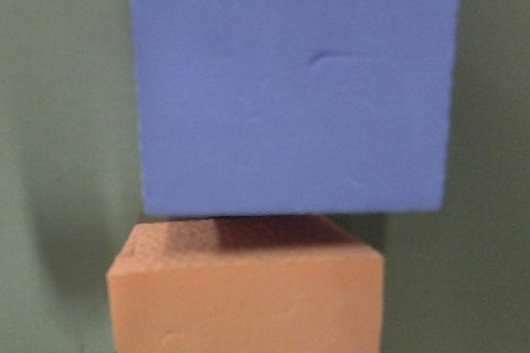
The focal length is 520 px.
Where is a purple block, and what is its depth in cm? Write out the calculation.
Position in the image: (295, 83)
Opposite edges: (138, 91), (449, 91)
Apparent size = 449 - 138 = 311 px
Physical size ~ 5.9 cm
Depth = focal length * physical size / apparent size = 520 * 5.9 / 311 = 9.9 cm
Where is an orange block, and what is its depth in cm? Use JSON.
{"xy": [248, 319], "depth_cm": 10.9}
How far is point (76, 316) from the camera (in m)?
0.172
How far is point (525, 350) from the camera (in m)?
0.177
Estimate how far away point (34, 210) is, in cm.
16.5
